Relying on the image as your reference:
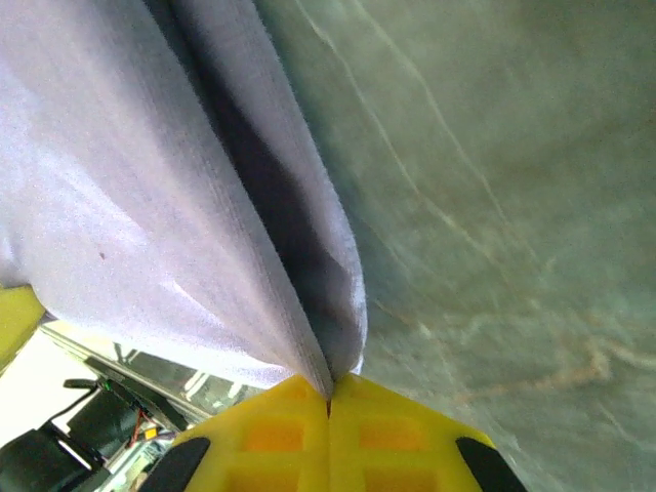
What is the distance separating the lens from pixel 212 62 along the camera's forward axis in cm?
6.7

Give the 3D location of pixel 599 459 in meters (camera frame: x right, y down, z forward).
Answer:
(0.058, 0.047, 0.086)

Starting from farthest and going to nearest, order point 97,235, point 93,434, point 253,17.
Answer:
point 93,434 → point 97,235 → point 253,17

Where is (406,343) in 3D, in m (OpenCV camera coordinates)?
(0.018, 0.025, 0.098)

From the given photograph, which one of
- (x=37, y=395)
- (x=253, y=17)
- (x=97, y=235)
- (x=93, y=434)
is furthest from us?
(x=37, y=395)

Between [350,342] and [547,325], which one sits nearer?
[547,325]

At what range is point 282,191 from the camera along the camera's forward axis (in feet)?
0.254

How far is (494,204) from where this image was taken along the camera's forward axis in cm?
6.1

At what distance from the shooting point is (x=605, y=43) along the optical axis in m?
0.042

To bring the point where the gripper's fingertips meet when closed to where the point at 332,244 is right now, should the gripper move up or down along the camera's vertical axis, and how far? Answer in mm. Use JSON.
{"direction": "up", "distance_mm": 35}

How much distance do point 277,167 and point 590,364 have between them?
66 millimetres

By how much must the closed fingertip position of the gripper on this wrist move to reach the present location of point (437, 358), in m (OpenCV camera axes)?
(0.025, -0.008, 0.001)

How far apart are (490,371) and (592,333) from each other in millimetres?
27

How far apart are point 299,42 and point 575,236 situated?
0.050 meters

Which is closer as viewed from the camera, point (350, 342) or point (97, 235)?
point (350, 342)

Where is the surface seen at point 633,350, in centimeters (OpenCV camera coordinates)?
(4.8, 1.7, 6.4)

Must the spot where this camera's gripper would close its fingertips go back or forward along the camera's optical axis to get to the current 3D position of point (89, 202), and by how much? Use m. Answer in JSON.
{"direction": "forward", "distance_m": 0.021}

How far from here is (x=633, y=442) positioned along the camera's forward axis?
0.253ft

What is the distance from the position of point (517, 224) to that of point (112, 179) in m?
0.092

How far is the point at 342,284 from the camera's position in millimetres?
84

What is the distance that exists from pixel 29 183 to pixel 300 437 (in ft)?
0.407

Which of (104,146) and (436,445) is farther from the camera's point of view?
(104,146)

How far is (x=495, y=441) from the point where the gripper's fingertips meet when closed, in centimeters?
4.8

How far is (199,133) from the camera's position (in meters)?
0.072

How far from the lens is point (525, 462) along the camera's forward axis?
0.104 meters

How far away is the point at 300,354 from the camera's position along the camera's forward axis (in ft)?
0.275
